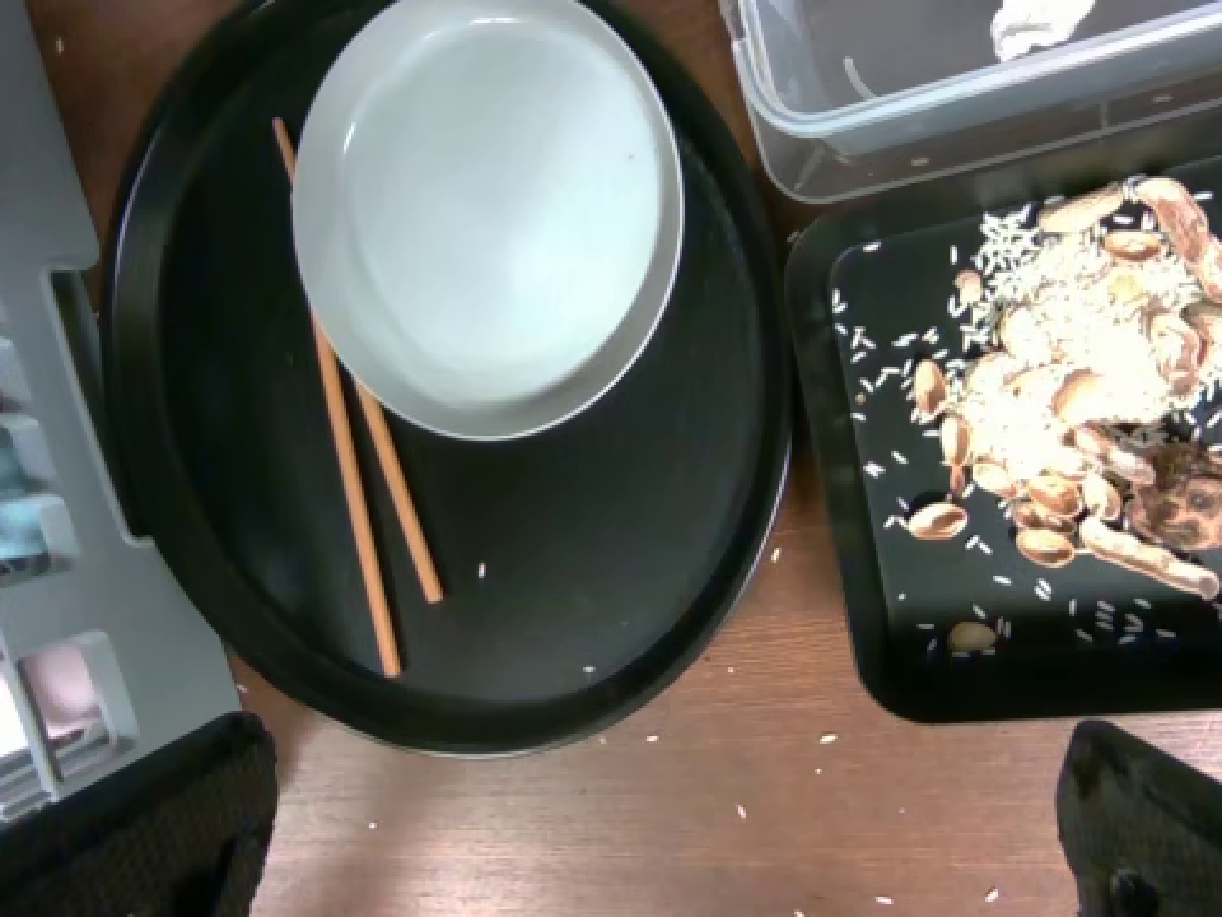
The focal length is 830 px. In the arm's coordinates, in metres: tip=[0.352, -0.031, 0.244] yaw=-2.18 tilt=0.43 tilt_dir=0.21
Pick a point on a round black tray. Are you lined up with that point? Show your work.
Round black tray: pixel (609, 513)
Going straight down, the gripper lands at: (862, 461)
Error right in the picture ≈ -0.109 m
Error up in the picture ≈ -0.029 m
Picture right, in the arm's axes = (cos(yaw), sin(yaw)) = (cos(-2.18), sin(-2.18)) = (-0.572, -0.820)
Picture up, in the arm's axes = (-sin(yaw), cos(yaw)) = (0.820, -0.572)
Move = error right × picture right + error up × picture up = -0.109 × (-0.572, -0.820) + (-0.029) × (0.820, -0.572) = (0.039, 0.106) m
Target = tip + move = (0.352, -0.031) + (0.039, 0.106) = (0.391, 0.075) m
Distance to move = √(0.039² + 0.106²) = 0.113 m
Lined up (within 0.02 m)? 0.113 ≥ 0.02, so no
